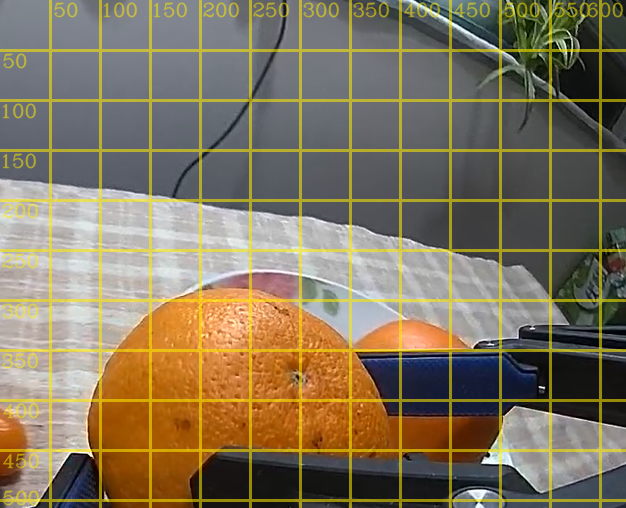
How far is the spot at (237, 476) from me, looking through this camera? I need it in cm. The depth is 7.6 cm.
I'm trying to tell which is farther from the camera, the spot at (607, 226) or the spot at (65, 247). The spot at (607, 226) lies farther out.
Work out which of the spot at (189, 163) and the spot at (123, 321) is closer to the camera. The nearer one is the spot at (123, 321).
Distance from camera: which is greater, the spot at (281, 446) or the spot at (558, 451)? The spot at (558, 451) is the farther one.
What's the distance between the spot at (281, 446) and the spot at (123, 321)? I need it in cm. I'd say 16.7 cm.
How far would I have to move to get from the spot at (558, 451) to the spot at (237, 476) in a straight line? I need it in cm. ~30.7 cm
